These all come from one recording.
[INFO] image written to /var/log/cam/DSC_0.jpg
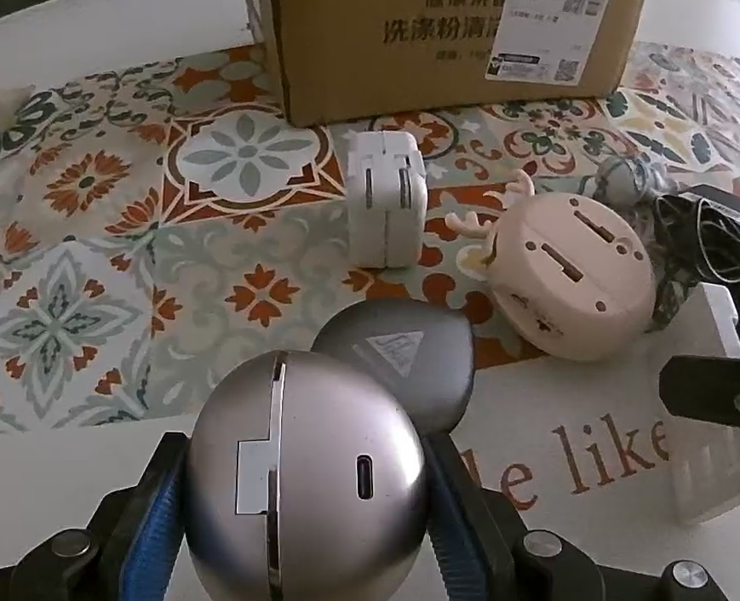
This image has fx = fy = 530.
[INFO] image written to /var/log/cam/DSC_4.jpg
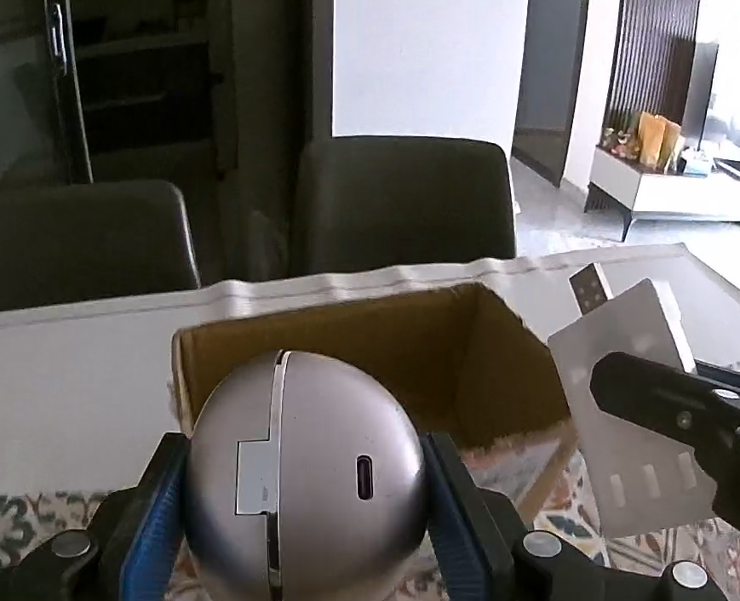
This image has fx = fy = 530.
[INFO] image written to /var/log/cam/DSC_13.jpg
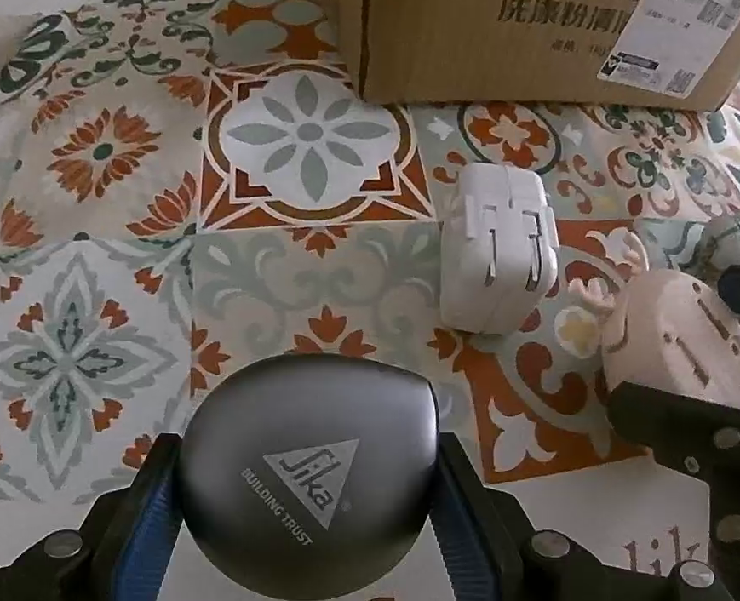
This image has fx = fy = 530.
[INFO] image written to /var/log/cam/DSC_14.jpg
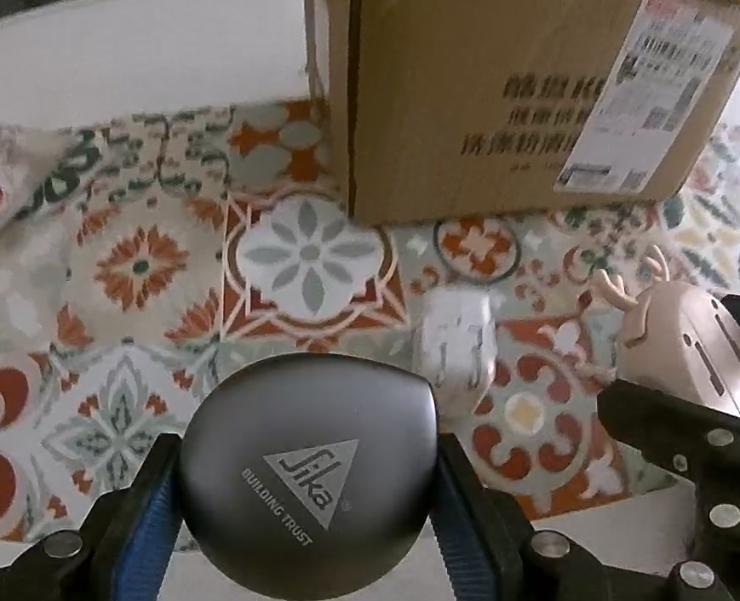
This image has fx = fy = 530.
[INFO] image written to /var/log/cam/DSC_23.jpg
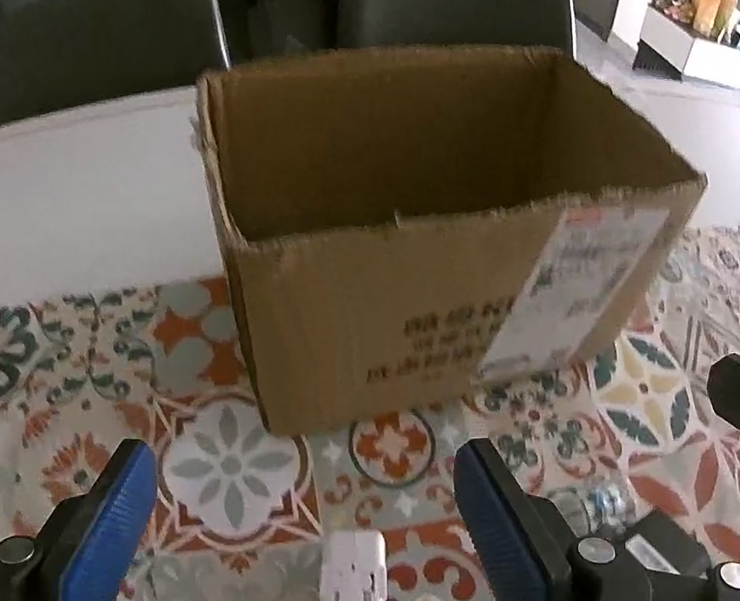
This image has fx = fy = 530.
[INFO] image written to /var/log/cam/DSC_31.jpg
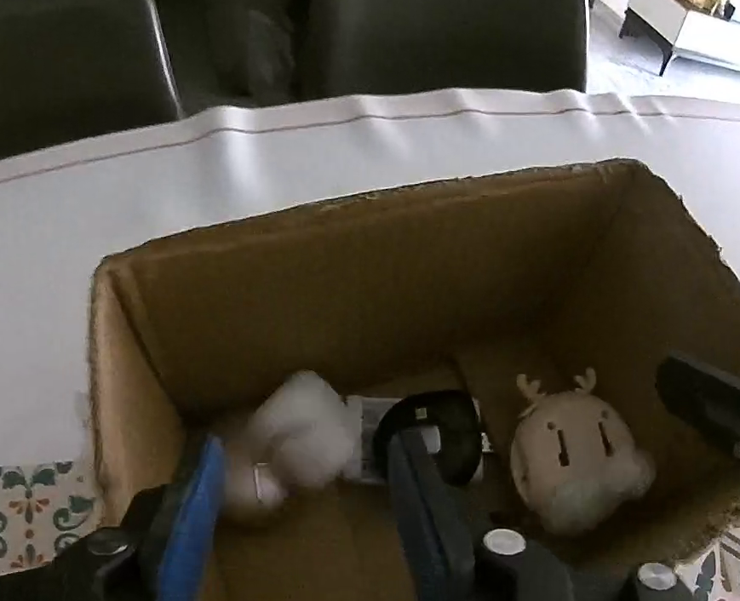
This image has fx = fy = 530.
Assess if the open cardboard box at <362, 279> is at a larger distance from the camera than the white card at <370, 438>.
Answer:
No.
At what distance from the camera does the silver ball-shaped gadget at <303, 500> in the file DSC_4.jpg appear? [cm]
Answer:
9.2 centimetres.
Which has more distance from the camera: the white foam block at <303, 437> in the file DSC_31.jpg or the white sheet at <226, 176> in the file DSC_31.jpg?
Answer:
The white sheet.
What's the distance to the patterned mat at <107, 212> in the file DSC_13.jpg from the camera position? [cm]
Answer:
19.0 centimetres.
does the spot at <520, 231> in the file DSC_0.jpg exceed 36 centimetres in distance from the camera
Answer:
No.
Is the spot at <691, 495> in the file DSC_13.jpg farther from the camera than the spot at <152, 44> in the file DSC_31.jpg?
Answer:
No.
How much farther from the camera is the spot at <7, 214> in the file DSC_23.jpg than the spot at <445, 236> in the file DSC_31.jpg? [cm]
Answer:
19.7 centimetres.
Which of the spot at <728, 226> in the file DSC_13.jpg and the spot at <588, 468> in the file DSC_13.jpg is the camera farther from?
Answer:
The spot at <728, 226> in the file DSC_13.jpg.
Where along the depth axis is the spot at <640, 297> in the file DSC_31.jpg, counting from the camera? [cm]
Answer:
23.6 centimetres.
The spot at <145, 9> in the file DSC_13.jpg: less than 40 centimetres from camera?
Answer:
Yes.
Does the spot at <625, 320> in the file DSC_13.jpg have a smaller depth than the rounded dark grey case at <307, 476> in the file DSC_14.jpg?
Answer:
No.
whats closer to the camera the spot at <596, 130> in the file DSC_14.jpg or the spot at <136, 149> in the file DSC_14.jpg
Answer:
The spot at <596, 130> in the file DSC_14.jpg.
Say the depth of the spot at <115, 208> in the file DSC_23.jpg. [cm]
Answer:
40.8 centimetres.
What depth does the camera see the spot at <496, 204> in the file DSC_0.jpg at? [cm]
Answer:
25.1 centimetres.
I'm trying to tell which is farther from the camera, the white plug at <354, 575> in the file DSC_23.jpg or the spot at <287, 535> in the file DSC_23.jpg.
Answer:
The spot at <287, 535> in the file DSC_23.jpg.
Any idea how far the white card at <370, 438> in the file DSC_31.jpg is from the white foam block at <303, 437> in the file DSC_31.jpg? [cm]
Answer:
4.0 centimetres.
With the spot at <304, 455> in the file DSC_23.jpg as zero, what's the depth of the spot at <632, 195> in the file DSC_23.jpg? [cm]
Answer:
-7.8 centimetres.
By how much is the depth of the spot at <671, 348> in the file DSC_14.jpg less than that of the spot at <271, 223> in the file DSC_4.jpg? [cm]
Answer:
163.3 centimetres.
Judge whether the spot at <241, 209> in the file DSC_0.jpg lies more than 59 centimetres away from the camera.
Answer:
No.
